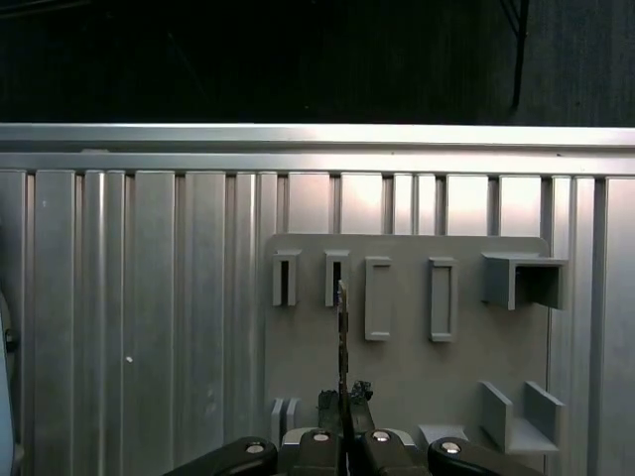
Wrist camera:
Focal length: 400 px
End to end, the holders spans about 5.9 centimetres.
To grasp the holders, the gripper must open about 1.9 centimetres.
In camera coordinates, the holders has a depth of 28.1 centimetres.
